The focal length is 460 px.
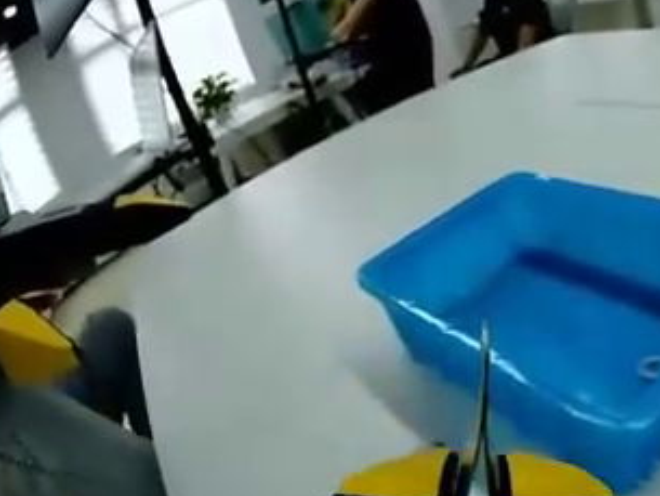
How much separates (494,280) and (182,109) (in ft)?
2.894

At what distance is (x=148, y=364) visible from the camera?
14.73 inches

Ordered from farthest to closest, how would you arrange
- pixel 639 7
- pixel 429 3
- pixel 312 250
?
pixel 429 3, pixel 639 7, pixel 312 250

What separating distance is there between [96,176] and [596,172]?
13.780 feet

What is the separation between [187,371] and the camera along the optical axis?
33.6 centimetres

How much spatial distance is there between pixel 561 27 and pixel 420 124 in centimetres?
184.1

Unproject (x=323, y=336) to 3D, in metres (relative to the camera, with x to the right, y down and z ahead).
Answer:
(-0.006, 0.058, 0.299)

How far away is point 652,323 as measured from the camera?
175 millimetres

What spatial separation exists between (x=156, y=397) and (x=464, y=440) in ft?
0.791

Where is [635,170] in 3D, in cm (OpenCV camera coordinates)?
(24.1, -6.3, 30.2)

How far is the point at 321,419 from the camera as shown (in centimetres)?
23.4

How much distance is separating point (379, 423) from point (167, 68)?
0.933 m

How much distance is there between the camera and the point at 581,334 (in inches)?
7.66

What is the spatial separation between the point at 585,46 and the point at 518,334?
882mm

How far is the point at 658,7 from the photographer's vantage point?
1801 mm

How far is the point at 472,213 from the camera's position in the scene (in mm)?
256

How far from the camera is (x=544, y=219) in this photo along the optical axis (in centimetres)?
24.7

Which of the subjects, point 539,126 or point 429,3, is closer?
point 539,126

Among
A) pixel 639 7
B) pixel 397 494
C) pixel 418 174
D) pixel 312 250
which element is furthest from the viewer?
pixel 639 7

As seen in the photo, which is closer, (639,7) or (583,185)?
(583,185)

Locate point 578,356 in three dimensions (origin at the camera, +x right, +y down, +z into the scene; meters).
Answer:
(0.112, 0.052, 0.184)

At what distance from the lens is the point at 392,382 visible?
234 mm
